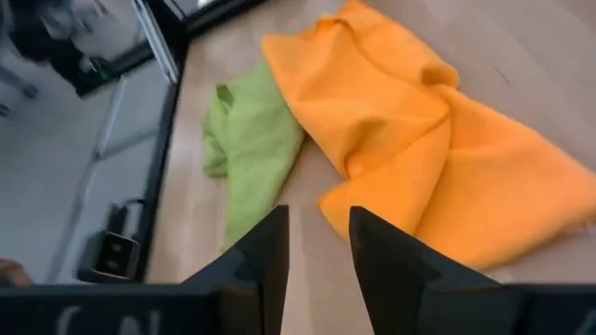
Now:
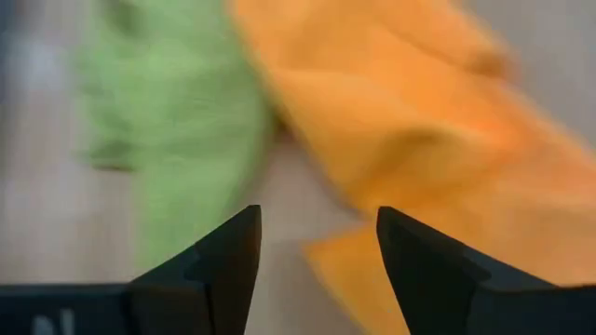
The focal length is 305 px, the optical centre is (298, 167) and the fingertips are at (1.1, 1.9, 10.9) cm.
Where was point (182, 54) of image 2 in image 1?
[250, 105]
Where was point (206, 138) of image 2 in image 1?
[263, 148]
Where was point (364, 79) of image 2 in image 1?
[351, 101]
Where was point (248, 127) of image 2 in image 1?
[287, 139]
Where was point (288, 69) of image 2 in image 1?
[305, 101]
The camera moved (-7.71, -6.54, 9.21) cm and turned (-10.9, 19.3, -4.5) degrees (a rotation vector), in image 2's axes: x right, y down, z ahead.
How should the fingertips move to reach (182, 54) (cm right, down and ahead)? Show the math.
Match in image 1: (250, 105)
Lens distortion: small
Corrected for the turn = (250, 105) rotated by (10.9, -19.3, 4.5) degrees = (135, 20)
Disparity in x = 135 − 182 = -47 px
Pixels from centre = 135 − 298 = -163 px
Depth = (focal length × move right − pixels from centre × move ahead) / disparity = (305 × (-7.71) − (-163) × 9.21) / (-47) = (-2351.55 − (-1501.23)) / (-47) = -850.32 / (-47) = 18.1 cm
Right of the camera = (x − centre x) × depth / focal length = (182 − 298) × 18.1 / 305 = -6.9 cm
Down from the camera = (y − centre y) × depth / focal length = (54 − 167) × 18.1 / 305 = -6.7 cm
Offset = (right, down, depth) − fingertips = (-6.9, -6.7, 18.1) − (1.1, 1.9, 10.9) = (-8.0, -8.6, 7.2) cm
Is that point where the fingertips would close? no
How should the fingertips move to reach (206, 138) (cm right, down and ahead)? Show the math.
Match in image 1: (263, 148)
Lens distortion: small
Corrected for the turn = (263, 148) rotated by (10.9, -19.3, 4.5) degrees = (151, 75)
Disparity in y = 75 − 138 = -63 px
Pixels from centre = 75 − 167 = -92 px
Depth = (focal length × move down − pixels from centre × move ahead) / disparity = (305 × (-6.54) − (-92) × 9.21) / (-63) = (-1994.7 − (-847.32)) / (-63) = -1147.38 / (-63) = 18.2 cm
Right of the camera = (x − centre x) × depth / focal length = (206 − 298) × 18.2 / 305 = -5.5 cm
Down from the camera = (y − centre y) × depth / focal length = (138 − 167) × 18.2 / 305 = -1.7 cm
Offset = (right, down, depth) − fingertips = (-5.5, -1.7, 18.2) − (1.1, 1.9, 10.9) = (-6.6, -3.6, 7.3) cm
Is that point where the fingertips would close? no
